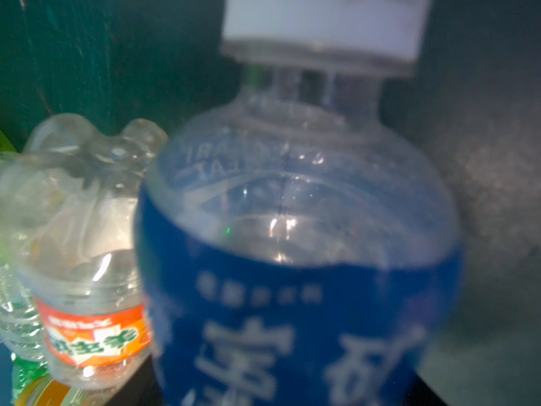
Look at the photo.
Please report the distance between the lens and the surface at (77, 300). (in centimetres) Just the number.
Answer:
7.3
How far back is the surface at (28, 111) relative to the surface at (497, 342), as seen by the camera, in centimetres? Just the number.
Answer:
7.1
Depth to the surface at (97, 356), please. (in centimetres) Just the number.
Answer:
9.4
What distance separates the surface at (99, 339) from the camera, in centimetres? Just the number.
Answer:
8.6
